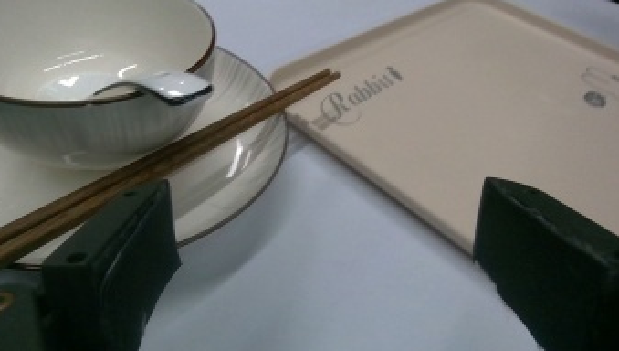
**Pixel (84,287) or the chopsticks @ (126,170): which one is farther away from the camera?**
the chopsticks @ (126,170)

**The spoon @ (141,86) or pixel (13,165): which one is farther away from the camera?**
pixel (13,165)

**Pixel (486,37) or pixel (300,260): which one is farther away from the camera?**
pixel (486,37)

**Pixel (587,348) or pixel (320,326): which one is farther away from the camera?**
pixel (320,326)

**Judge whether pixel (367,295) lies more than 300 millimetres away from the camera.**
nope

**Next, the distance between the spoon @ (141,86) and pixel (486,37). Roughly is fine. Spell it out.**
three hundred ninety-nine millimetres

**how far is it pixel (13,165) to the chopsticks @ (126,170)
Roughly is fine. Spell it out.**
seventy-eight millimetres

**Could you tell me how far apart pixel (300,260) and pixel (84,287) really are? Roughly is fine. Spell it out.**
one hundred forty-one millimetres

